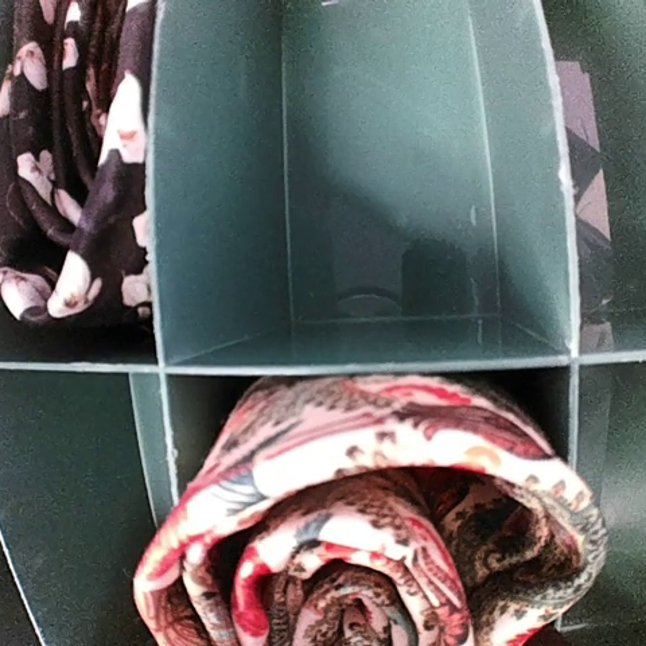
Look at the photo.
For the fingertips to be even with the fabric at x=65, y=181, the arm must advance 0.9 inches.
The arm's lateral step to align the jaws with the fabric at x=65, y=181 is 2.4 inches left.
For the jaws to point directly at the fabric at x=65, y=181, the camera frame direction is up.
